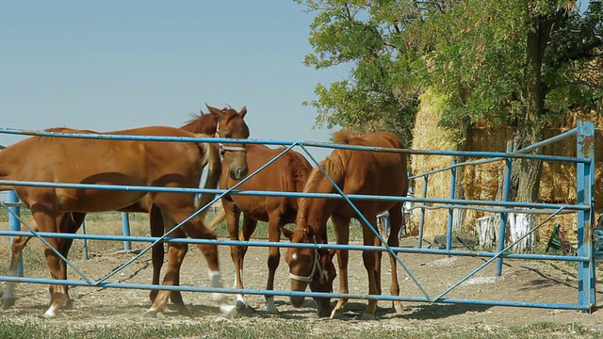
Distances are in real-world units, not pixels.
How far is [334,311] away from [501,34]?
35.0ft

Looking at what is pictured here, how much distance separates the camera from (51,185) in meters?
12.1

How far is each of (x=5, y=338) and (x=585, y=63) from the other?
20.2 metres

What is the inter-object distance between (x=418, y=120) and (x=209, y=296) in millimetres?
20142

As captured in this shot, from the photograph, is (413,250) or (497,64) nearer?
(413,250)

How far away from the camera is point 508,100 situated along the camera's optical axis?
93.4 feet

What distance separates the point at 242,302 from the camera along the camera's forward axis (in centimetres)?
1486

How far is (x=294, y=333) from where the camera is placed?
11.2 m

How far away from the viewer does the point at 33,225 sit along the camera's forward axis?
1581cm

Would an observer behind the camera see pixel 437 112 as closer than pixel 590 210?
No

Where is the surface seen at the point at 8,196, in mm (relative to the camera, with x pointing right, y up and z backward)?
(-3703, -339, -18594)

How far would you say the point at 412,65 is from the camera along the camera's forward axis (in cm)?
4237

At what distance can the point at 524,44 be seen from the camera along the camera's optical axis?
26.2m

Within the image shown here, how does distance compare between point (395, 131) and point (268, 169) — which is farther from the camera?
point (395, 131)

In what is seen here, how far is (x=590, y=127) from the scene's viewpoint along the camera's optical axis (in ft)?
42.1

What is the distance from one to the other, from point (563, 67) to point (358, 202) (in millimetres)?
13502

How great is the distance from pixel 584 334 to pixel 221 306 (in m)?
3.92

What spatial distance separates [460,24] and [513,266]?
646cm

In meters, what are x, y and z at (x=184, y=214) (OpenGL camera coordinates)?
(-1.09, -0.42, -13.70)

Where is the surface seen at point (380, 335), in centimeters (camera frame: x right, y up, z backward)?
(59, -125, -1108)

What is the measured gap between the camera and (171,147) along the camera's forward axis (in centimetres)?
1392

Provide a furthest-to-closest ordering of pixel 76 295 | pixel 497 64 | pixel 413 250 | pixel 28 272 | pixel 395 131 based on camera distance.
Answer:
pixel 395 131 > pixel 497 64 > pixel 28 272 > pixel 76 295 > pixel 413 250

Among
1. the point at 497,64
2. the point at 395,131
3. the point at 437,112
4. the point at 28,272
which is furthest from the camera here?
the point at 395,131
